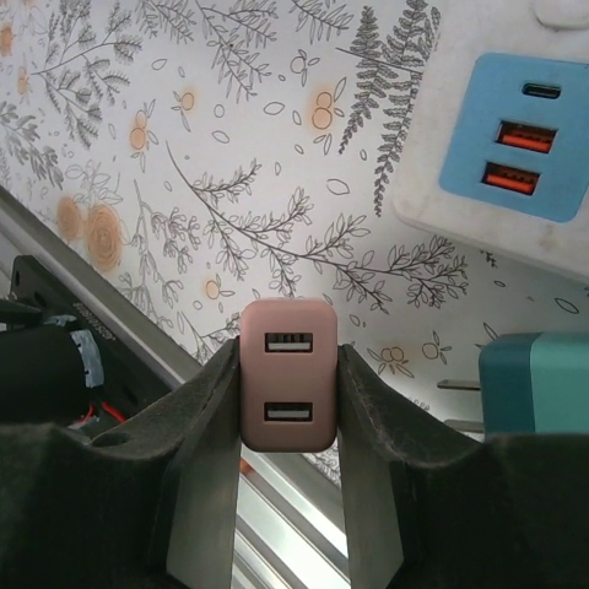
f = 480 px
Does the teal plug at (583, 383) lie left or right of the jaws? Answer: right
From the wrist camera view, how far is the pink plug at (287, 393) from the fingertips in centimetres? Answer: 2.6
